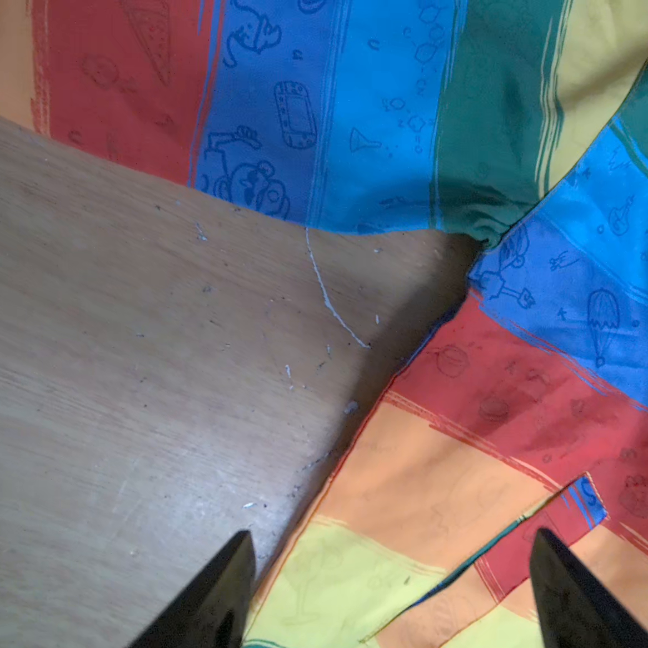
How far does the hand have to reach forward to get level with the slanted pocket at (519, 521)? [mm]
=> about 65mm
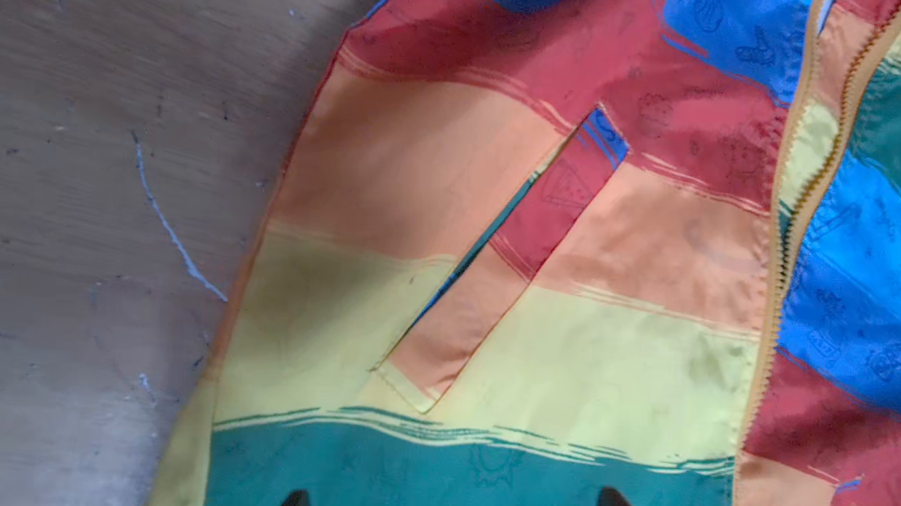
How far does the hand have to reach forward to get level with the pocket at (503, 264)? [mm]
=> about 93mm
